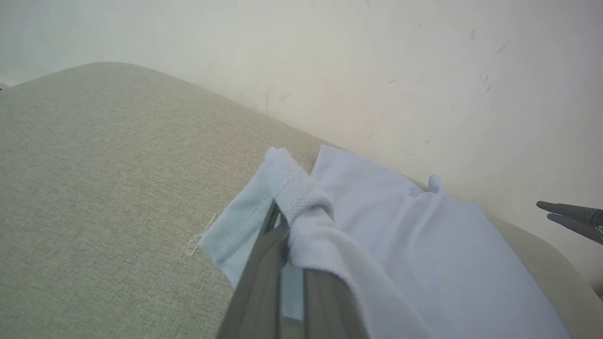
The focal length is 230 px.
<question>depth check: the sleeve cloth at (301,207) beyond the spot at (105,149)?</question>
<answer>No</answer>
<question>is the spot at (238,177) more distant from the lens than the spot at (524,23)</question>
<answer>No</answer>
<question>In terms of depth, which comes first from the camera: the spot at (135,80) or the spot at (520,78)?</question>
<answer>The spot at (135,80)</answer>
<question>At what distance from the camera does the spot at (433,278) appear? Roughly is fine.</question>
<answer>Approximately 25 cm</answer>
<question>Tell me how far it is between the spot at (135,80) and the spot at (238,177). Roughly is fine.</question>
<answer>Approximately 27 cm</answer>
